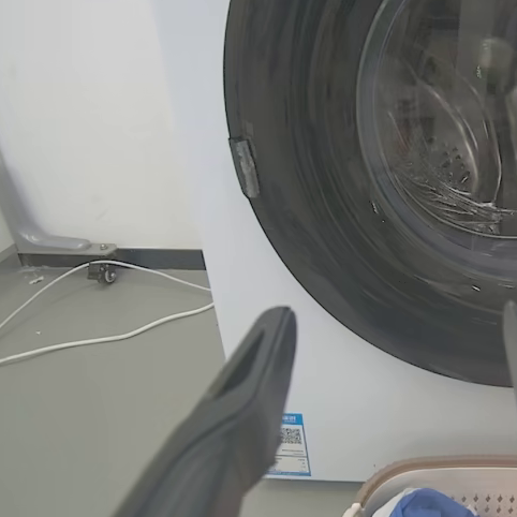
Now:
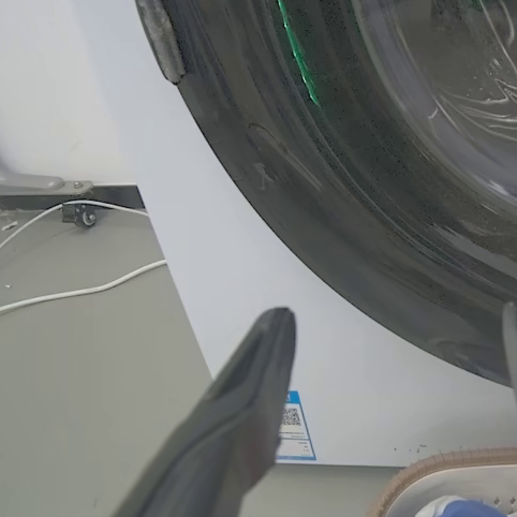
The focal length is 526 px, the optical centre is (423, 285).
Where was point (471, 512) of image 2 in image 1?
[430, 493]
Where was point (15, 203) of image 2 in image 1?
[42, 260]
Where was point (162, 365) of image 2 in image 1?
[178, 402]
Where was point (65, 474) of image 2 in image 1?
[97, 489]
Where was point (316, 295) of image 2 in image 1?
[323, 338]
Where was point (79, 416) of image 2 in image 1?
[108, 443]
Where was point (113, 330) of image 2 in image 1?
[134, 373]
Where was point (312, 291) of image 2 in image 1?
[321, 335]
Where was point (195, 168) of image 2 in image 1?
[247, 247]
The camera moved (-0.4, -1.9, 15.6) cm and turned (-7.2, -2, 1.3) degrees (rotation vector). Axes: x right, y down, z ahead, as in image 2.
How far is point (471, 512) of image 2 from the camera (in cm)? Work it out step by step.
In image 1: (430, 493)
Lens distortion: small
Corrected for the turn = (430, 493) rotated by (7.2, 2, -1.3) degrees = (452, 420)
Parallax in y = 420 − 512 = -92 px
Pixels from centre = 420 − 285 = 135 px
Depth = (focal length × move down − pixels from centre × move ahead) ÷ parallax = (526 × (-1.9) − 135 × 15.6) ÷ (-92) = (-999.4 − 2106) ÷ (-92) = -3105.4 ÷ (-92) = 33.8 cm
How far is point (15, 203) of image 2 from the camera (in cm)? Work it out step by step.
In image 1: (42, 260)
Lens distortion: too large to triangulate
Depth ≈ 102.1 cm
